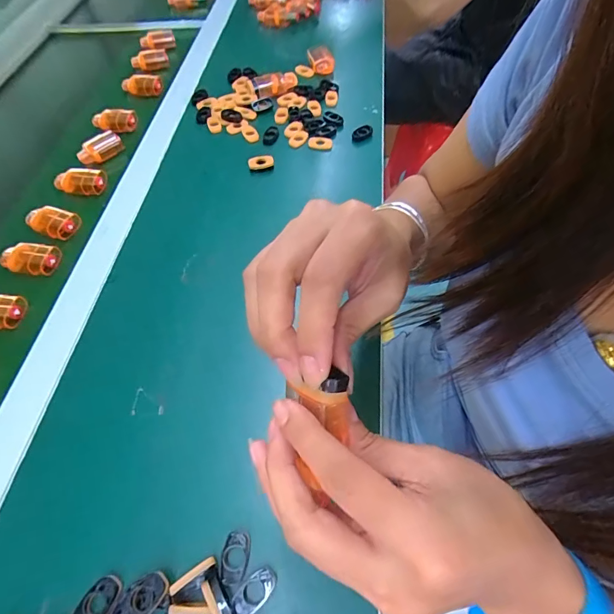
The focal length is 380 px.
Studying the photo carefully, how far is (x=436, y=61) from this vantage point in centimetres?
89.0

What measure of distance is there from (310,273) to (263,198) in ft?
1.229

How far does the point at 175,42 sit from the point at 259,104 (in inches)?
11.01

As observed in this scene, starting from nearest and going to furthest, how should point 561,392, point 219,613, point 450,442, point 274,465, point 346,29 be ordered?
point 274,465, point 561,392, point 219,613, point 450,442, point 346,29

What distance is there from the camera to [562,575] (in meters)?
0.166

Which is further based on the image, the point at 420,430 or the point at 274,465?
the point at 420,430

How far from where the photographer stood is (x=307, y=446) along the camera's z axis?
15.0 cm

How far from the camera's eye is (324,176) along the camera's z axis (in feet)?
1.717

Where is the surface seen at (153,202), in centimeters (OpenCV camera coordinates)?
(-18.6, -12.6, 46.0)

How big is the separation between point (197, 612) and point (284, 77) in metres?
0.669

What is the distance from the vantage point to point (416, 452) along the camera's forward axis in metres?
0.171

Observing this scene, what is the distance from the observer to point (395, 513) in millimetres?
136

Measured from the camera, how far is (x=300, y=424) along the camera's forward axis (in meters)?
0.156

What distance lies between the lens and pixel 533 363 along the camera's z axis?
21.5 cm

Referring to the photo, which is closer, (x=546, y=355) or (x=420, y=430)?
(x=546, y=355)

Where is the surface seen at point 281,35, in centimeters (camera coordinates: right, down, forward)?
(-4.9, -50.8, 71.2)

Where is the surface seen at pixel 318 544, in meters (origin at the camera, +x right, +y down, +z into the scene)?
(0.004, 0.091, 0.146)

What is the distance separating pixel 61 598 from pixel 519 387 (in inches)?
13.41

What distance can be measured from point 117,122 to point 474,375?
588mm

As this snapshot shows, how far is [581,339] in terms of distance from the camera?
19.7cm

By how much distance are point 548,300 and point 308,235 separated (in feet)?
0.454

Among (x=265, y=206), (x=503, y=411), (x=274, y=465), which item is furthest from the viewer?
(x=265, y=206)

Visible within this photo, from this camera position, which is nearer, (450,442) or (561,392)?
(561,392)
